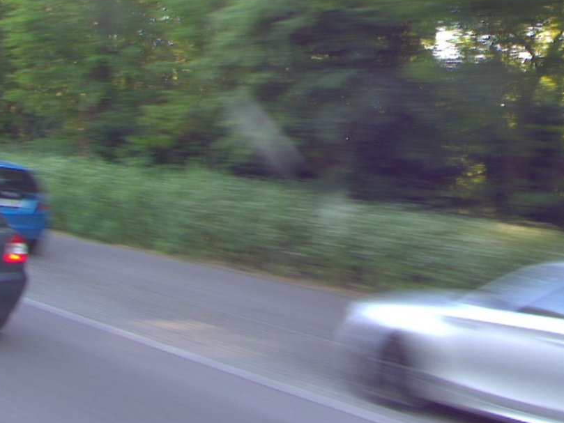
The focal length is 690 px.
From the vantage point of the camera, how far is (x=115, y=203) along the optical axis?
15732 millimetres

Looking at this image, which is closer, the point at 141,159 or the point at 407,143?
the point at 407,143

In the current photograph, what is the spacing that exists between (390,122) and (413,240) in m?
1.96

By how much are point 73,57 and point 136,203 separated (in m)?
8.11

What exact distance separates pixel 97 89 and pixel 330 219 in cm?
1092

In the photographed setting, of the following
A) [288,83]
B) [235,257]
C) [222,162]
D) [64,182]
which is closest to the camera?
[288,83]

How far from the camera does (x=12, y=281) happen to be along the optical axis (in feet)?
18.5

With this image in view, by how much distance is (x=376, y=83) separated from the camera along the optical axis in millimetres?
11711

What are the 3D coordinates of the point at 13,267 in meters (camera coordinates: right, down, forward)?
(-1.98, 0.41, 5.69)

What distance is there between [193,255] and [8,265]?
805 centimetres

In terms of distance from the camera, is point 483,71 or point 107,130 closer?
point 483,71

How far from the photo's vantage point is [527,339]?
15.2 ft

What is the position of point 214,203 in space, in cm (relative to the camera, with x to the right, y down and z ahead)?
(-125, -14, 1370)

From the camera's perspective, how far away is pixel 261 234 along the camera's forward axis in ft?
41.4

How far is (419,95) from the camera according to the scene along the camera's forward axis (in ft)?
37.4

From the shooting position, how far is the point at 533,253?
9497mm

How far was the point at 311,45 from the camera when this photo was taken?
12.2 m

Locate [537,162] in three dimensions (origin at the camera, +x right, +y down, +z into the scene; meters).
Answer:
(5.36, -1.02, 13.85)

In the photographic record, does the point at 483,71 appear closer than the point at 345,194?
Yes

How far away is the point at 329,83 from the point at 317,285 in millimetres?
3215

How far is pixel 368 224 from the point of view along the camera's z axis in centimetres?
1145

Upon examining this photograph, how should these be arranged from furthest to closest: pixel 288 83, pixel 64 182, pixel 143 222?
pixel 64 182
pixel 143 222
pixel 288 83

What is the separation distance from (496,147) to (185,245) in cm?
635
